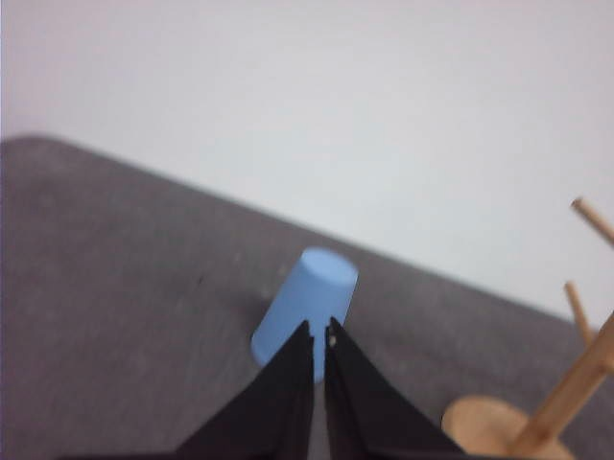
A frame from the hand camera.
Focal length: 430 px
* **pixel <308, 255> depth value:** 41.6 centimetres
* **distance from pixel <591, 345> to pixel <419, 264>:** 46.5 centimetres
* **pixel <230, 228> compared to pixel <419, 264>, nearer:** pixel <230, 228>
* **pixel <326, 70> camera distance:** 68.3 centimetres
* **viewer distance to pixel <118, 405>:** 32.7 centimetres
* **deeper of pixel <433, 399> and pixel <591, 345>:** pixel <433, 399>
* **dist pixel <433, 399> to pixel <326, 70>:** 49.4 centimetres
